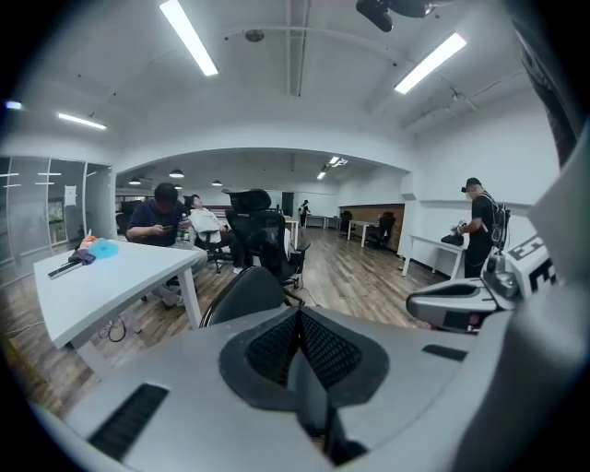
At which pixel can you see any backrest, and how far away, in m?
244,289, 0.33 metres
